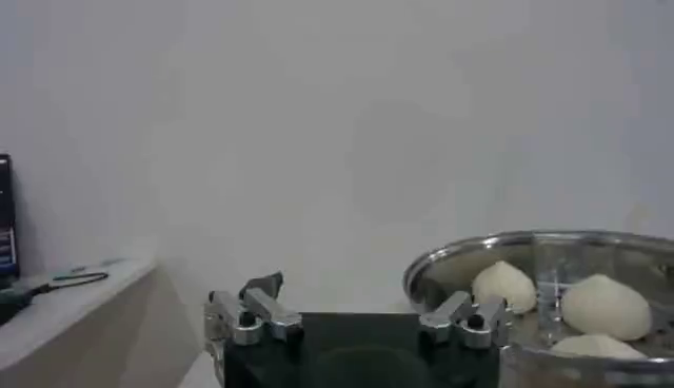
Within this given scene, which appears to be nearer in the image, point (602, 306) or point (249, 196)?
point (602, 306)

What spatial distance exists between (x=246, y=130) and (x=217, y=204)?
0.165 meters

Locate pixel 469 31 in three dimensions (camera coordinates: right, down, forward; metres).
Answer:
(0.255, -0.309, 0.655)

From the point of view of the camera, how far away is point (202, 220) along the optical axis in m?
0.727

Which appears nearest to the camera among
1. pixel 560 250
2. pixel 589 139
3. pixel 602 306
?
pixel 602 306

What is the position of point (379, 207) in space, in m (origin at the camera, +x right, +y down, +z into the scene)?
(0.091, 0.026, 0.707)

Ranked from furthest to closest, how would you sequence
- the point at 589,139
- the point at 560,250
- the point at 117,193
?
the point at 117,193 → the point at 589,139 → the point at 560,250

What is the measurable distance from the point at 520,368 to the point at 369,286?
1.676ft

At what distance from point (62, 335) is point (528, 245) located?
958 mm

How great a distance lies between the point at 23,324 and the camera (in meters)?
0.478

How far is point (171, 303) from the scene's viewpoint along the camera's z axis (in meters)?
0.757

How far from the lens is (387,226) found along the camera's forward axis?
71.2 cm

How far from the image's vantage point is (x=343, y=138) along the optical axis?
69.1 centimetres

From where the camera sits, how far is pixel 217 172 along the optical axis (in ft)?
2.336

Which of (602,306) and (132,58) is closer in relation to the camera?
(602,306)

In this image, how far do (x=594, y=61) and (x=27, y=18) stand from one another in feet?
3.626

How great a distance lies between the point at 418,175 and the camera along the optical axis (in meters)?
0.695

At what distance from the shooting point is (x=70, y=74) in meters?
0.698

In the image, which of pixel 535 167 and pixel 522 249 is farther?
pixel 535 167

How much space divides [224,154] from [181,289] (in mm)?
311

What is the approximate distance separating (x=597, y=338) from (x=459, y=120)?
1.576ft

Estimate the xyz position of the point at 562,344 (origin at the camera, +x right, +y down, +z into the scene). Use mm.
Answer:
(189, 124, 285)

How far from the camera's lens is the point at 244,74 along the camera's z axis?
2.238 ft
